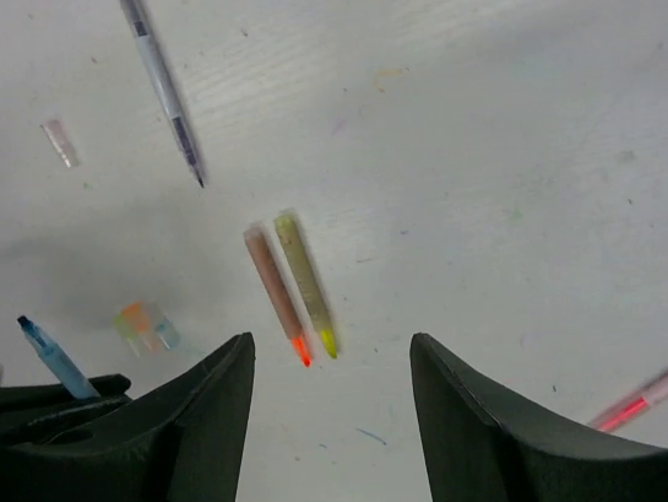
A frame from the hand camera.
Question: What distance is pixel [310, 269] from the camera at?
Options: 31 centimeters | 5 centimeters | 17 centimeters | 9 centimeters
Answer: 31 centimeters

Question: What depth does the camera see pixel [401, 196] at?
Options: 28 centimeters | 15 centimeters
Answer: 28 centimeters

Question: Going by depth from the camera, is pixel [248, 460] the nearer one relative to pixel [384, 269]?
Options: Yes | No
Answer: No

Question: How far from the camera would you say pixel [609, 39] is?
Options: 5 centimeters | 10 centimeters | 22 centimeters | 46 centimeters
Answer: 22 centimeters

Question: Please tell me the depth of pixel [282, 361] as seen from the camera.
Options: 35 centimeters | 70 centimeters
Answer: 35 centimeters

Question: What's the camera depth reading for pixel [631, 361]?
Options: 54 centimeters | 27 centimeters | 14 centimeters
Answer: 27 centimeters

